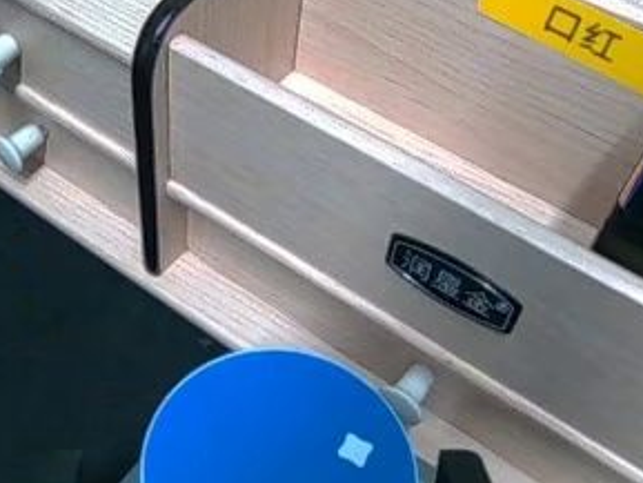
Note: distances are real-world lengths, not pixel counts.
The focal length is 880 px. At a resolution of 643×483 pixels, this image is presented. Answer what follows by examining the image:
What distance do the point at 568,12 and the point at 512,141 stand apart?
0.041 meters

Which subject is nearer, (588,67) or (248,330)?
(588,67)

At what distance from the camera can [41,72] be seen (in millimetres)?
232

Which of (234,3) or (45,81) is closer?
(234,3)

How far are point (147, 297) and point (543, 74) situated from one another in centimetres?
12.4

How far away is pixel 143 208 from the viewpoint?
23.1cm

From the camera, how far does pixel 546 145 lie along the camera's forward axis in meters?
0.224

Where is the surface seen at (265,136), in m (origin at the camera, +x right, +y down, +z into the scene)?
(-0.013, -0.023, 0.192)

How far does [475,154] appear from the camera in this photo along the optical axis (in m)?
0.239

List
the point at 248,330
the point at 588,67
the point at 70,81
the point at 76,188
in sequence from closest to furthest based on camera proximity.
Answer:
the point at 588,67
the point at 70,81
the point at 248,330
the point at 76,188

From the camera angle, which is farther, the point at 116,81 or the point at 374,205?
the point at 116,81

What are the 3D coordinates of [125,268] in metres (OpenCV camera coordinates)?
(-0.058, 0.008, 0.256)

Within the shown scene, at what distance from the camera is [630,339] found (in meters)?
0.169

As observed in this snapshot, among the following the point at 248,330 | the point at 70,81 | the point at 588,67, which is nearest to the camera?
the point at 588,67

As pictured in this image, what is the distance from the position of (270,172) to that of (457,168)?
0.063m

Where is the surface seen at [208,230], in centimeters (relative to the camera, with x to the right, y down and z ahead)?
(-3.2, -0.3, 24.1)

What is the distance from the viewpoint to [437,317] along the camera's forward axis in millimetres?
198

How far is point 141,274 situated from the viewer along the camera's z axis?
0.836ft

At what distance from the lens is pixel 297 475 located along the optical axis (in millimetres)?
170

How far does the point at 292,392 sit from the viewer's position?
180 mm

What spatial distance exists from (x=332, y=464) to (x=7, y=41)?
0.141 metres

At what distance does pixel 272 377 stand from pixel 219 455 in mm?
20

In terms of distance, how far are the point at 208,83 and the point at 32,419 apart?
10.3cm
